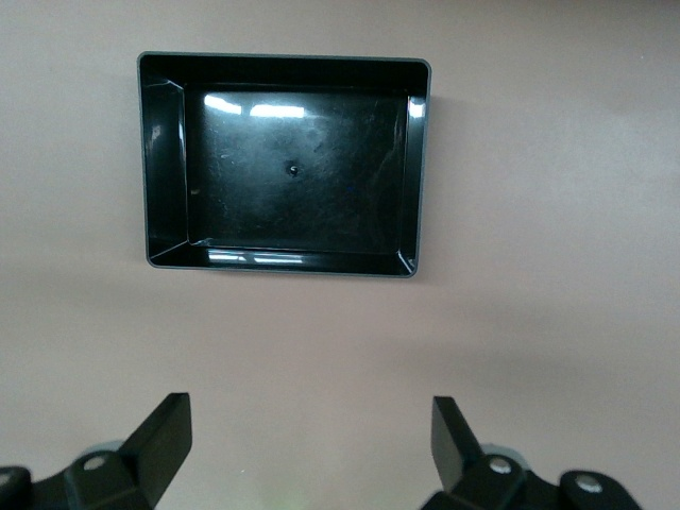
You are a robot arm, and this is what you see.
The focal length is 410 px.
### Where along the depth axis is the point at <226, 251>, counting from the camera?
The z-distance from the camera to the point at <226, 251> is 58.6 centimeters.

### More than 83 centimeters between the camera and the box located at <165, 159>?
no

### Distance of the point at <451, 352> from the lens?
The estimated depth of the point at <451, 352> from the camera is 60.5 centimeters.

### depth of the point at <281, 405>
Measured from the camera, the point at <281, 405> is 62.9 centimeters away.

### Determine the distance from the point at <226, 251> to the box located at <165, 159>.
Between the point at <226, 251> and the box located at <165, 159>, the distance is 14.6 centimeters.

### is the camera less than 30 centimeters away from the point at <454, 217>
no

